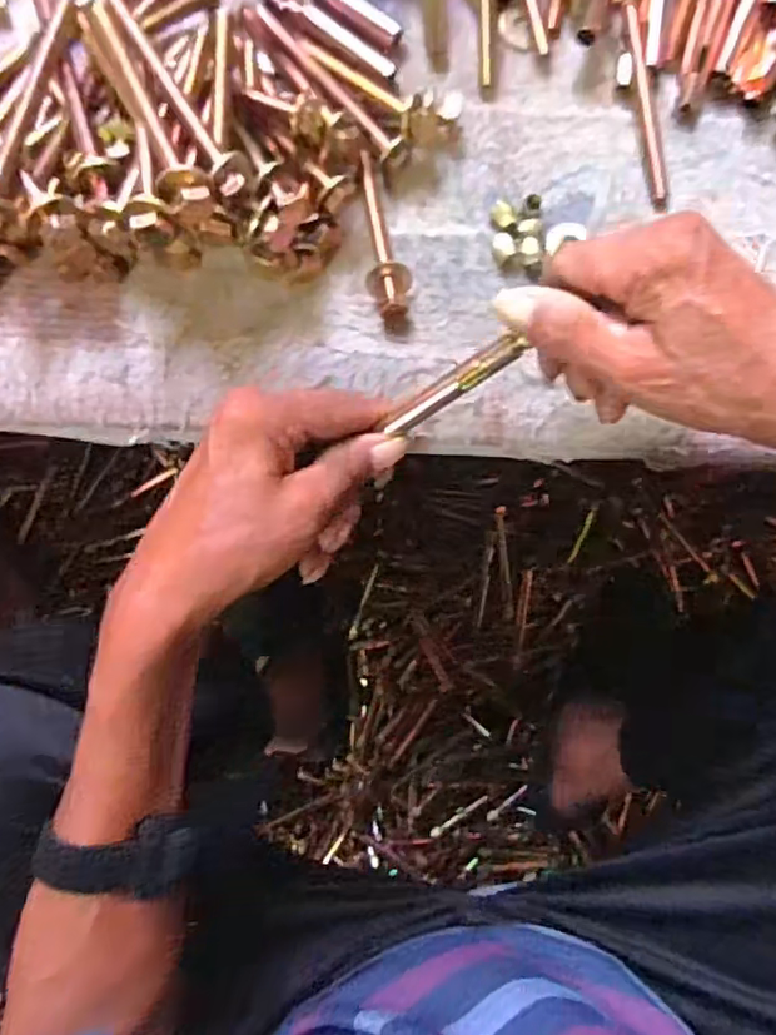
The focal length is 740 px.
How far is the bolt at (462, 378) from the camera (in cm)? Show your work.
Edge pixels: (384, 434), (523, 337)
Real size ~ 7.6 cm
Size in the image = sqrt((523 - 384)**2 + (434 - 337)**2) = 169 px
Distance from the camera = focal length * real size / size in the image = 740 * 7.6 / 169 = 33.3 cm
